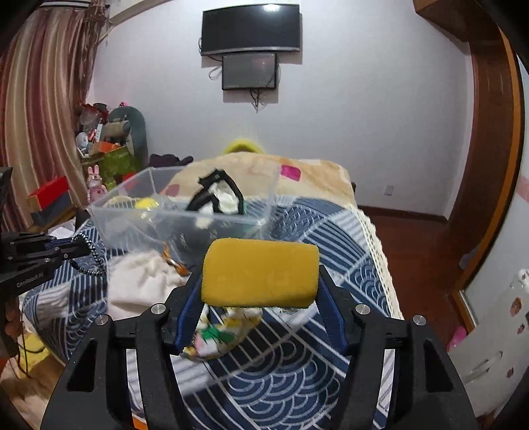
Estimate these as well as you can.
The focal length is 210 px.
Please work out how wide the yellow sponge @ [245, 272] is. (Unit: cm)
About 3.5 centimeters, judging by the image.
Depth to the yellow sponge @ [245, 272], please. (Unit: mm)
The camera is 101 millimeters from the yellow sponge @ [245, 272].
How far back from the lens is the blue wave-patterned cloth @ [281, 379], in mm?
Estimated at 118 millimeters.
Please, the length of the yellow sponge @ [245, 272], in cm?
It's 5.9 centimeters long.
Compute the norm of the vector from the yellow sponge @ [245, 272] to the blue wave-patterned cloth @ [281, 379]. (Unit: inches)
approx 3.9 inches
